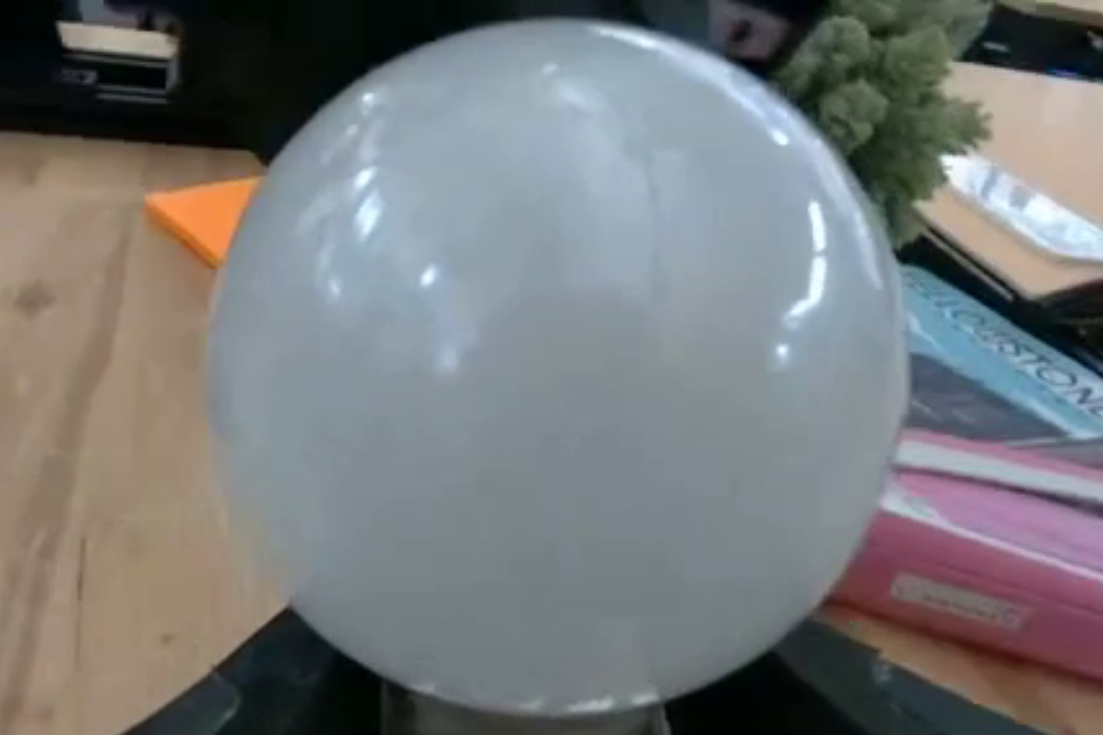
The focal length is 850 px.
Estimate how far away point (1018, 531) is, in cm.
24.7
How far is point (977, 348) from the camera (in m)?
0.38
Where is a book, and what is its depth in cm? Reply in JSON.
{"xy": [1000, 392], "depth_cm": 34.6}
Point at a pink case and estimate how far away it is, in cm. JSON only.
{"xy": [995, 568], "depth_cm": 23.1}
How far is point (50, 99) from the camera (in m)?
0.41
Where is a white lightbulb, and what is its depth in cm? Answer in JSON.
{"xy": [557, 358], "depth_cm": 5.5}
